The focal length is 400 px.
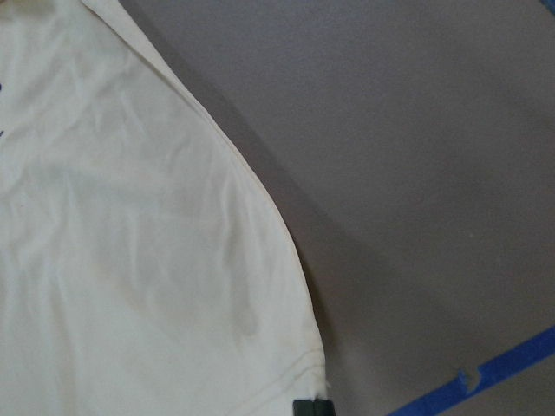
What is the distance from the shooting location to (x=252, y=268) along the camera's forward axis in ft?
0.706

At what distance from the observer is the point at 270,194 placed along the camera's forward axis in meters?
0.215

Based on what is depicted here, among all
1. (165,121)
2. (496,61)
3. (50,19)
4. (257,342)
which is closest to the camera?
(496,61)

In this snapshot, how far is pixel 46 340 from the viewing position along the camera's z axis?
251mm

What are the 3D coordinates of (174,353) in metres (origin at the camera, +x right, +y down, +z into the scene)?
(-0.058, 0.083, 0.226)

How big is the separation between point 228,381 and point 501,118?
0.191 meters

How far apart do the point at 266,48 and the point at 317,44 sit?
0.093ft

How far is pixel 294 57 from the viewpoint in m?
0.215

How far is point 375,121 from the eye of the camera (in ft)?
0.663

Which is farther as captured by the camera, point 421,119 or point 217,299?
point 217,299

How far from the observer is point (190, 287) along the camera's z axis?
0.738 feet

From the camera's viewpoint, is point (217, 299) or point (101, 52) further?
point (101, 52)

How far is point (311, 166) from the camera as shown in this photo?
0.210m

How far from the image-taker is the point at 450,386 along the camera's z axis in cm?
18.8

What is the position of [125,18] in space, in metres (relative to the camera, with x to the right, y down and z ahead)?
(-0.093, -0.114, 0.243)

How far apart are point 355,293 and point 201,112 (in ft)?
0.428

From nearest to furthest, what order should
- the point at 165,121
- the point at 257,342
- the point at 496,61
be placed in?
the point at 496,61 → the point at 257,342 → the point at 165,121

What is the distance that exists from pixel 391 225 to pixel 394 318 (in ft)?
0.149

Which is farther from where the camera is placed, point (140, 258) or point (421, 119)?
point (140, 258)

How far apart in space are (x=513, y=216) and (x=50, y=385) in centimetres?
28.0

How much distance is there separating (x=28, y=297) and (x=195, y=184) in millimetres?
137

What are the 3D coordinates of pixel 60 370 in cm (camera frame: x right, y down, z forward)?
(-13.5, 10.1, 24.7)

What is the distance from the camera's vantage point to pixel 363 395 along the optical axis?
19.9 centimetres
